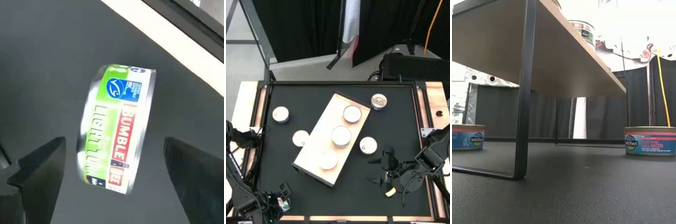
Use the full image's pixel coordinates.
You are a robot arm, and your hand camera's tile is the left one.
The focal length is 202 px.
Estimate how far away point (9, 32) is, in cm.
19.1
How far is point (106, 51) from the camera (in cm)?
17.6
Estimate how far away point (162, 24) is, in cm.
16.2
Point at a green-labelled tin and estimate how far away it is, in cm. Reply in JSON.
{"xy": [116, 127], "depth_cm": 10.5}
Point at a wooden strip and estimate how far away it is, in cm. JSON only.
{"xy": [219, 68], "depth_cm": 16.1}
